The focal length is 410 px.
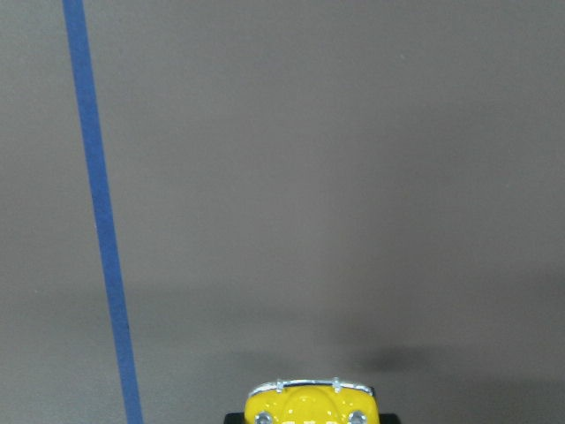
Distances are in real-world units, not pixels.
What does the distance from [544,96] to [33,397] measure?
1.089ft

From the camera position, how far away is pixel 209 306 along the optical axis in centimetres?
23.1

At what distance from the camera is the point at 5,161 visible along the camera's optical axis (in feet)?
0.71

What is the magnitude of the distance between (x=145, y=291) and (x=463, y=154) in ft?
0.60

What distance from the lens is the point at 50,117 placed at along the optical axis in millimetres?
208

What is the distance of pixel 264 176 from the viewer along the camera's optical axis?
0.691 feet

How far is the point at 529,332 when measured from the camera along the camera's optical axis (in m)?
0.23

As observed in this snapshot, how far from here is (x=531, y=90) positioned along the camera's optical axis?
194mm

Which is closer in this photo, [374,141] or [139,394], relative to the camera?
[374,141]

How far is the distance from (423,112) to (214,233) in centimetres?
12.3

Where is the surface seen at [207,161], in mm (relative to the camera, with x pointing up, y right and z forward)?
(27, -39, 210)

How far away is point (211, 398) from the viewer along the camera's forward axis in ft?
0.81

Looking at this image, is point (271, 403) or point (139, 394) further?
point (139, 394)

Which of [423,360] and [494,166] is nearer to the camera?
[494,166]

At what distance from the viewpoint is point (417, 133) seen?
0.661 feet

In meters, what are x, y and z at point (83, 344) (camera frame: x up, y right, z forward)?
(-0.077, -0.117, 0.241)

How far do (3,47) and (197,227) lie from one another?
13.0 centimetres

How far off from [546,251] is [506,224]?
0.03 metres

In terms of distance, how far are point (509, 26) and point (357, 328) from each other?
6.62 inches

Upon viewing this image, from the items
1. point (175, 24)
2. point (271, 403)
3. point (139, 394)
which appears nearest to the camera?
point (271, 403)

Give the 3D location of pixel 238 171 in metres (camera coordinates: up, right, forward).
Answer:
(0.022, -0.022, 0.211)

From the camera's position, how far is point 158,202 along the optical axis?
21.7 centimetres

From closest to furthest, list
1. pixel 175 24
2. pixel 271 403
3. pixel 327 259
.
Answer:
pixel 271 403
pixel 175 24
pixel 327 259
